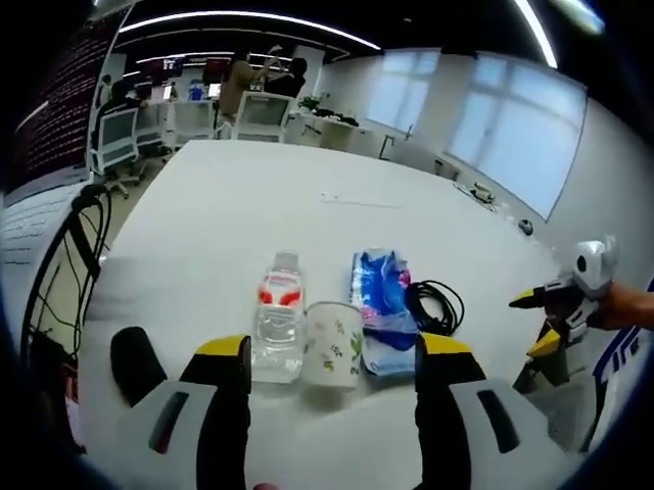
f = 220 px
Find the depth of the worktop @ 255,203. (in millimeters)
Approximately 443mm.

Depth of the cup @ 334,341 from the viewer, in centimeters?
Approximately 17.7cm.

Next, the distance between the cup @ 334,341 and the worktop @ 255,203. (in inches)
Approximately 14.1in.

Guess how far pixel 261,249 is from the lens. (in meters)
Approximately 0.336m.

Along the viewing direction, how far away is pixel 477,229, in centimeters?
Approximately 75.7cm.

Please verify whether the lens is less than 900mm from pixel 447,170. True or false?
False.

